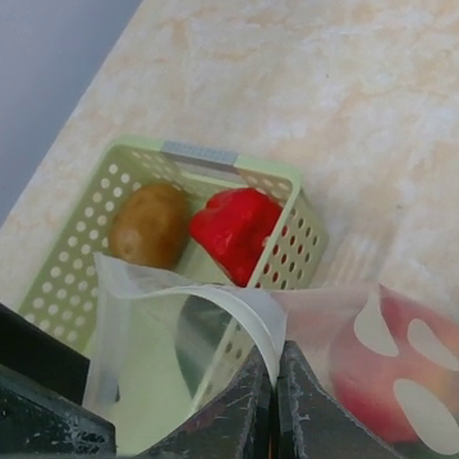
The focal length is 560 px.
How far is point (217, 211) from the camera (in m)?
0.424
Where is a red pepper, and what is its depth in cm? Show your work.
Position in the image: (233, 224)
Endpoints: (215, 260), (252, 189)
Span in pixels = sqrt((252 - 215)^2 + (260 - 189)^2) = 80 px
Physical span ≈ 6.1 cm
Distance = focal length * physical span / span in pixels = 560 * 6.1 / 80 = 42.7 cm
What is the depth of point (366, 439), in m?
0.084
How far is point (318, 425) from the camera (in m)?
0.090
